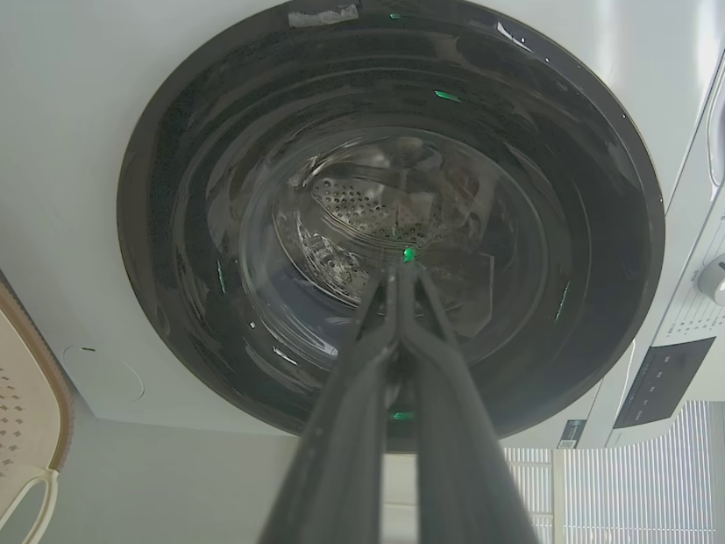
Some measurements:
Looking at this photo, what's the depth of the white washing machine at [69, 123], in centimeters? Tell me briefly. -> Around 40.3 cm.
distance camera the spot at pixel [309, 34]
(in centimeters) Tell me briefly. -> Looks like 30.2 cm.
Work out how far the spot at pixel [467, 208] is from the camera's viewpoint. (in centimeters) Tell me briefly. -> About 41.0 cm.
How far from the camera would you say the spot at pixel [627, 59] is, in centimeters? Tell me briefly. -> About 29.7 cm from the camera.
